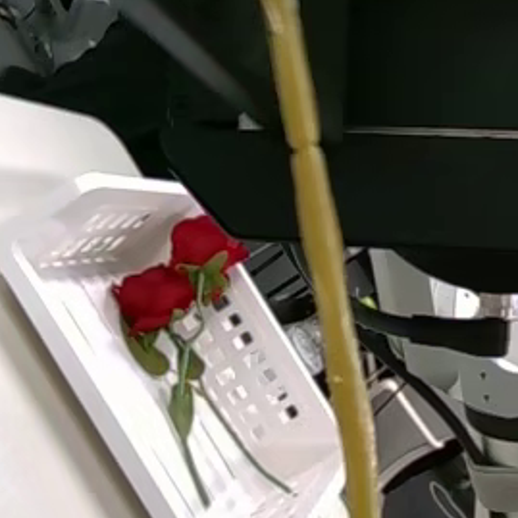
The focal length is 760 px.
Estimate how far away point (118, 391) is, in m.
0.703
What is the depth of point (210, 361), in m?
0.870
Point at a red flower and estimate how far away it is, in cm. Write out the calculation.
Pixel: (195, 241)
Opposite edges: (171, 239), (241, 244)
Apparent span = √((241 − 171)² + (244 − 239)²) = 70 px
Physical span ≈ 7.3 cm
Distance from the camera = focal length × physical span ÷ apparent span = 760 × 7.3 ÷ 70 = 79.3 cm
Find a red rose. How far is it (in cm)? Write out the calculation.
Pixel: (151, 301)
Opposite edges: (120, 311), (190, 285)
Apparent span = √((190 − 120)² + (311 − 285)²) = 75 px
Physical span ≈ 7.6 cm
Distance from the camera = focal length × physical span ÷ apparent span = 760 × 7.6 ÷ 75 = 77.0 cm
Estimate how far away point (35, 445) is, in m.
0.585
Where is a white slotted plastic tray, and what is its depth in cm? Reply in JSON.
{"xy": [64, 266], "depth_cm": 73.9}
